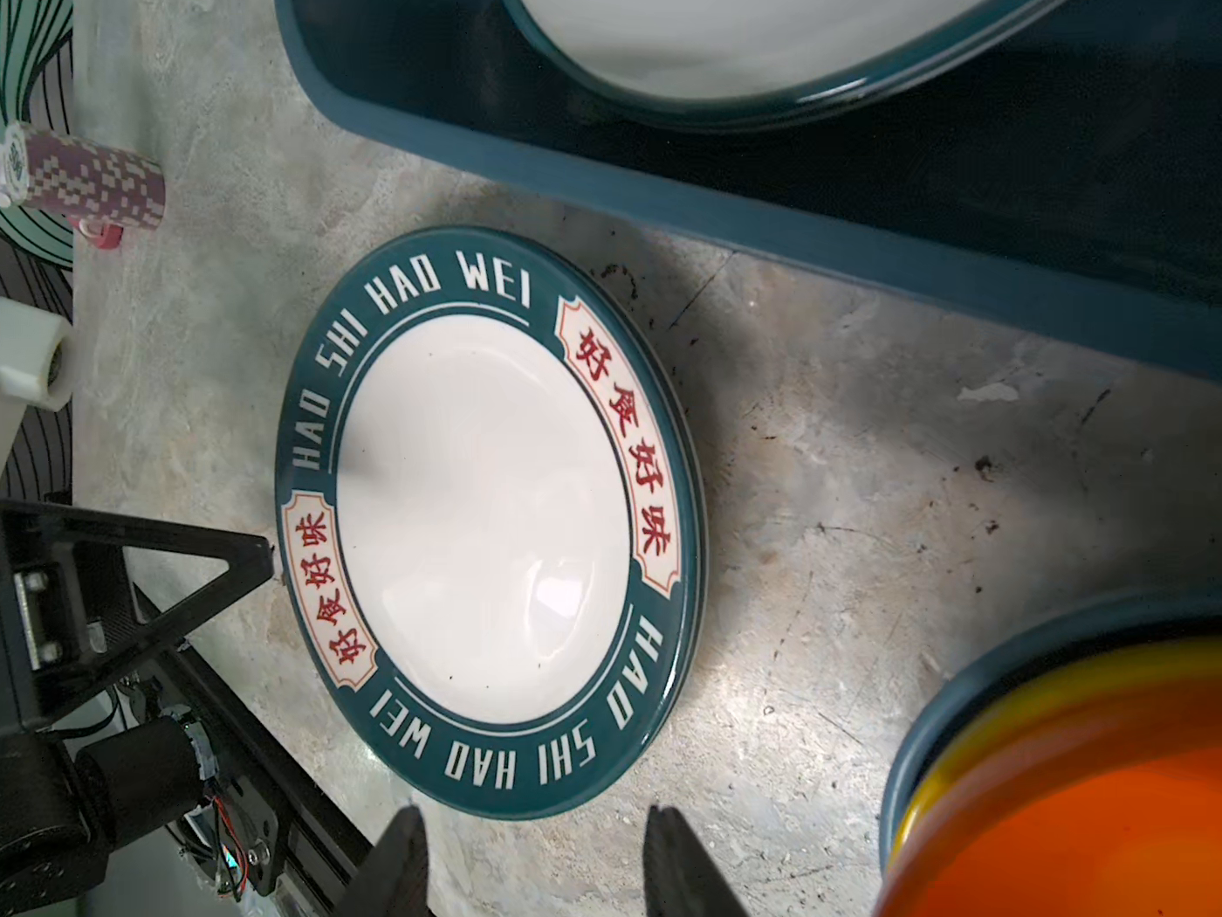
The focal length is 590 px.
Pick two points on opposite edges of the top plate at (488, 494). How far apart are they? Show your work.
Real span ≈ 19.1 cm
Edge pixels: (448, 229), (532, 816)
Span in pixels = √((532 − 448)² + (816 − 229)²) = 593 px
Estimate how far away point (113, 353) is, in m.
0.43
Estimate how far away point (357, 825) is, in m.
0.32
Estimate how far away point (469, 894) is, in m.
0.28
